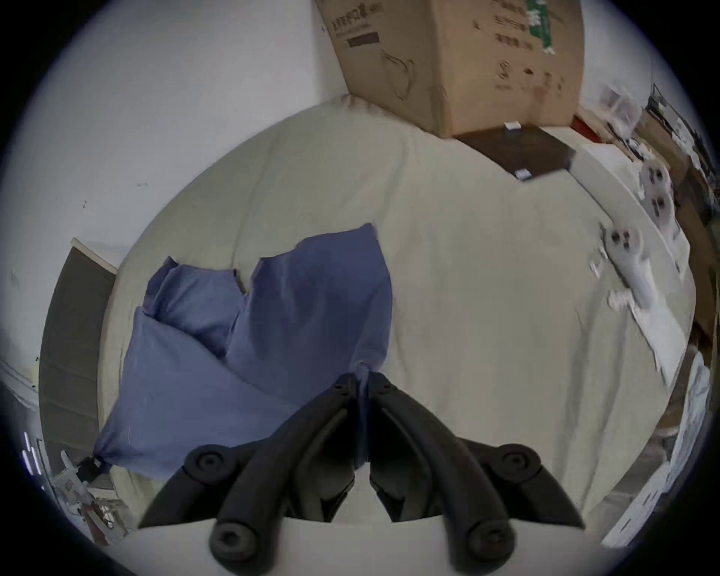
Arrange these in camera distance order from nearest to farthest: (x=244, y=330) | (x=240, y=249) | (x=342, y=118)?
1. (x=244, y=330)
2. (x=240, y=249)
3. (x=342, y=118)

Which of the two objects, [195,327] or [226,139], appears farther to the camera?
[226,139]

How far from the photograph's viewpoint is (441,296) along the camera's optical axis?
0.620ft

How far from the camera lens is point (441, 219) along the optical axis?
22.6 centimetres

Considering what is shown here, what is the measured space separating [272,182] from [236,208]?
89mm

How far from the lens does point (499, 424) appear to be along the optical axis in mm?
127

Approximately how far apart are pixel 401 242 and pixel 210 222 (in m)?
0.401

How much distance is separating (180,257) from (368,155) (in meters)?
0.438

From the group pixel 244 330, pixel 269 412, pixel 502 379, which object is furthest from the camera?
pixel 244 330

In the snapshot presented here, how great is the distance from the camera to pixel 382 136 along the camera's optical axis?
1.131ft

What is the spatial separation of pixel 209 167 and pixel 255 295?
759 millimetres

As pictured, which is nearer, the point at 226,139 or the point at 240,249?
the point at 240,249

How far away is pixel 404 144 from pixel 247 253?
1.041ft

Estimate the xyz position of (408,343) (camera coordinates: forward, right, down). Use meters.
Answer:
(0.179, 0.043, 0.048)

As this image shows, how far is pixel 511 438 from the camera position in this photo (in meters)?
0.118

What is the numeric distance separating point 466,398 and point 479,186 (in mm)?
255

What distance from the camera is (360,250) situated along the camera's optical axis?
0.230 metres

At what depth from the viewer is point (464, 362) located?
159mm

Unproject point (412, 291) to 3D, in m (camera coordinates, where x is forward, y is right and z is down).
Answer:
(0.198, 0.050, 0.003)

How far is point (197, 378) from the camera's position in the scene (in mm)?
212

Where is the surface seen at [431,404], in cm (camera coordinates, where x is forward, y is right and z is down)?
(15.2, 5.8, 9.5)

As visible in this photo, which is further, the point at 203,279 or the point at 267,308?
the point at 203,279

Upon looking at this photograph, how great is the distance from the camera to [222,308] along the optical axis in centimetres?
24.3
